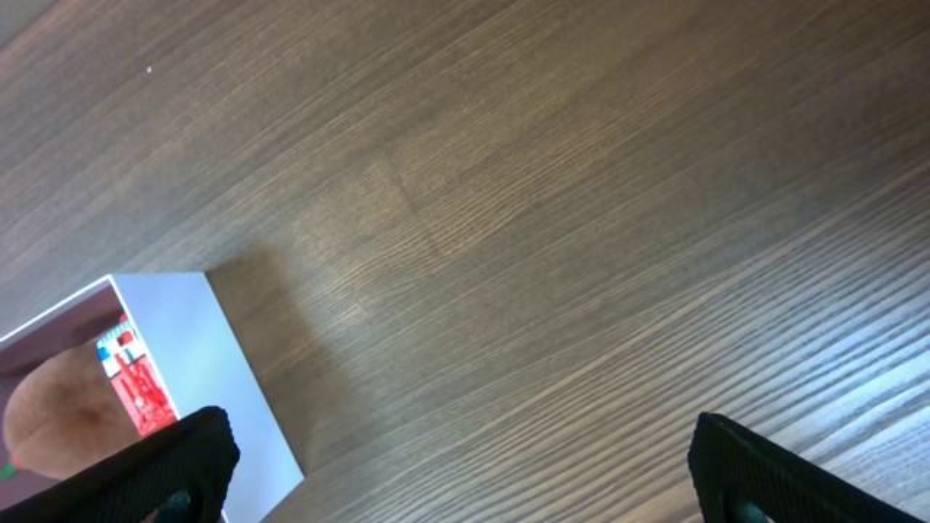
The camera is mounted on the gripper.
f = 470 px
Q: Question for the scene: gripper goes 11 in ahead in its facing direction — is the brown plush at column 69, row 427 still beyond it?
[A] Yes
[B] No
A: B
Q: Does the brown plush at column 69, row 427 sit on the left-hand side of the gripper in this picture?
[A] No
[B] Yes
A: B
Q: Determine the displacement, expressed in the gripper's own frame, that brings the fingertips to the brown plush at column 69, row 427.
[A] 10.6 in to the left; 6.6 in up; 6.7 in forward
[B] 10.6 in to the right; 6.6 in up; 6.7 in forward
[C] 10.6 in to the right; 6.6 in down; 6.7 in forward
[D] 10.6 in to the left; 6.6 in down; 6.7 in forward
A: D
